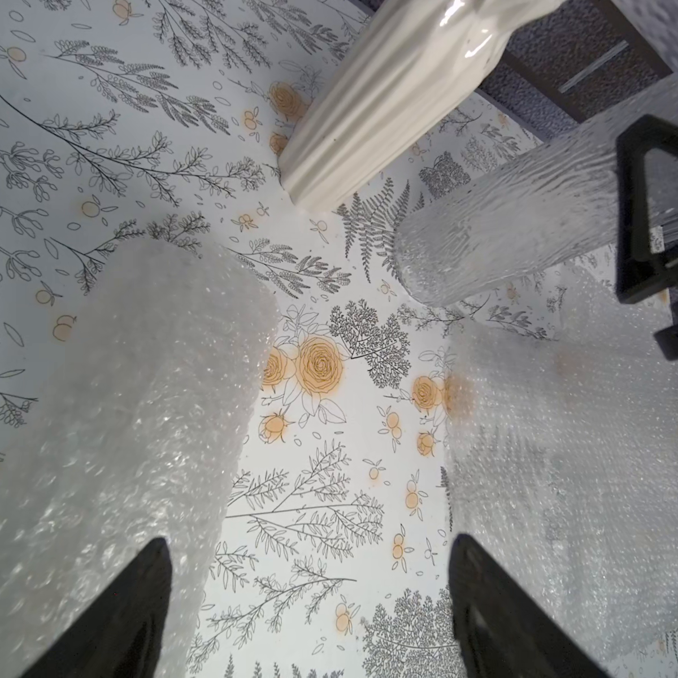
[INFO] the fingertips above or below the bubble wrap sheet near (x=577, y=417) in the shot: below
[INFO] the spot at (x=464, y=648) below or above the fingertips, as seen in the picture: below
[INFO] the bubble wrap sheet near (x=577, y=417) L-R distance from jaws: 298mm right
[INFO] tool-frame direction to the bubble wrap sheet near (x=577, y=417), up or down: down
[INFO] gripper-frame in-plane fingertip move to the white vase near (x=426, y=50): 53mm right, 118mm up
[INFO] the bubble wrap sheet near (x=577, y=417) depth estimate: 417mm
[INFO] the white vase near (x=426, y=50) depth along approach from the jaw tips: 140mm
